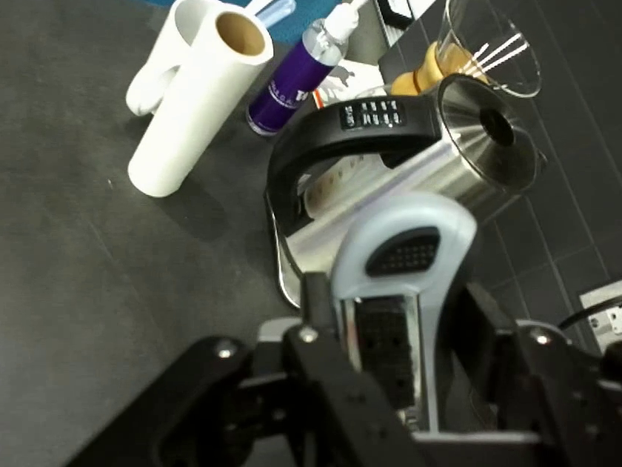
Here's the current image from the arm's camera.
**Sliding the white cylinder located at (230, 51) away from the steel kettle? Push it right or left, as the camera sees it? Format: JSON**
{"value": "left"}

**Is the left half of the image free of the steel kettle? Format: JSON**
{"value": "yes"}

